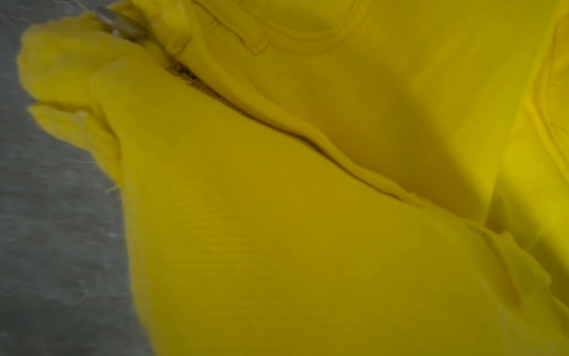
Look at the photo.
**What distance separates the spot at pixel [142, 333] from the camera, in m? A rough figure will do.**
0.20 meters.

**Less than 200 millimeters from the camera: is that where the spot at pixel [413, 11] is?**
Yep.

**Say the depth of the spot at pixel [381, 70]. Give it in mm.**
147 millimeters.

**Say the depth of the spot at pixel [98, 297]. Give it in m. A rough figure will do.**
0.19 meters.

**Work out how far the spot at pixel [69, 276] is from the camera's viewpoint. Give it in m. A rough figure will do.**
0.18 meters.

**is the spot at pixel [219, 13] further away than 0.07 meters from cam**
Yep.

